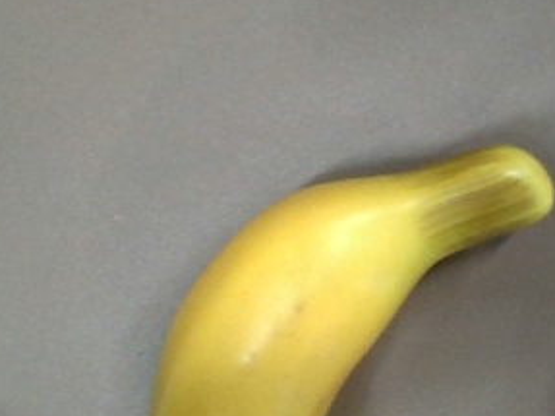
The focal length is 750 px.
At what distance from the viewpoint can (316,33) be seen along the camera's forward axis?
0.171 m

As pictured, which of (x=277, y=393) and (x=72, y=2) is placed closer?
(x=277, y=393)

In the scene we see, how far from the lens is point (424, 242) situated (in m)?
0.145

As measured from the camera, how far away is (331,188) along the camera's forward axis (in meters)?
0.152

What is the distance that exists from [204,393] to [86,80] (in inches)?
3.35

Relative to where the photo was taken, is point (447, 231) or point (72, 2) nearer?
point (447, 231)

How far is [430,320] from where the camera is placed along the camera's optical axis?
0.170m

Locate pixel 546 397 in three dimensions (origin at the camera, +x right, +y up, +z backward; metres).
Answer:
(0.060, -0.043, -0.164)

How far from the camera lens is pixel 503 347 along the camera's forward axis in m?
0.166

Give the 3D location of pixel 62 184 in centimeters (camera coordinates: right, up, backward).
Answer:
(-5.4, 0.6, -19.4)

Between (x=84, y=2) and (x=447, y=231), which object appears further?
(x=84, y=2)

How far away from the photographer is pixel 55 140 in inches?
7.59

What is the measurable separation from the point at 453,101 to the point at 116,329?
10.1 centimetres

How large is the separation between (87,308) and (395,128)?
90mm

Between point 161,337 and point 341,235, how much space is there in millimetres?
67

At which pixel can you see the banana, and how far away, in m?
[271,382], 0.148 m

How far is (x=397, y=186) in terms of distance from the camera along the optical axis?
14.6 cm

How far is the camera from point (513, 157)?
0.141m
